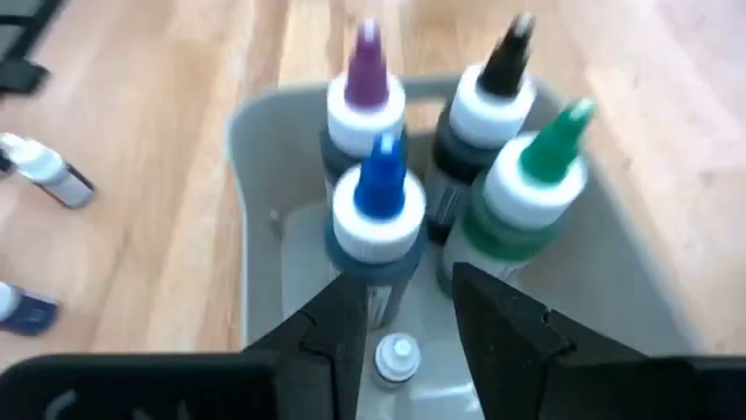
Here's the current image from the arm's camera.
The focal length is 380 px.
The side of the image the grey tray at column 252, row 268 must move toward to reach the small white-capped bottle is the right.
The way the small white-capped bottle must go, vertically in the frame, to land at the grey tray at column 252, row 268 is up.
